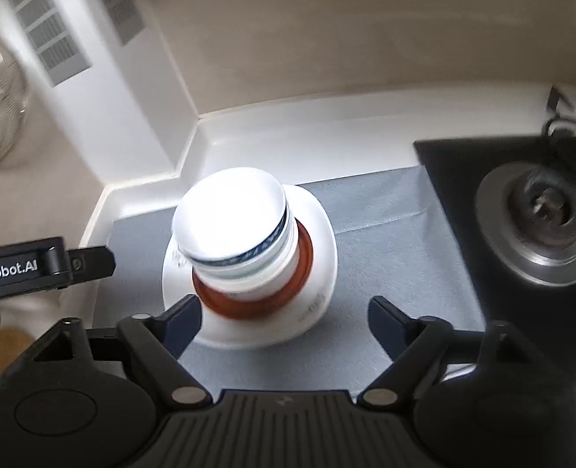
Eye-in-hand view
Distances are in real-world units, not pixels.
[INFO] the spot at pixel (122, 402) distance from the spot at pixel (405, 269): 34.0 cm
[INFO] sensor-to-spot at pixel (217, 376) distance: 32.0 cm
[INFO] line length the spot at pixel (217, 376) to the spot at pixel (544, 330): 36.1 cm
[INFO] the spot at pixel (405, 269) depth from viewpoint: 35.0 cm
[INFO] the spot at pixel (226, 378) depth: 31.8 cm
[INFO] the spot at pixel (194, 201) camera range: 32.7 cm
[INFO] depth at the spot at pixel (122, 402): 5.1 cm
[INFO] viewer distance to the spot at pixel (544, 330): 26.6 cm
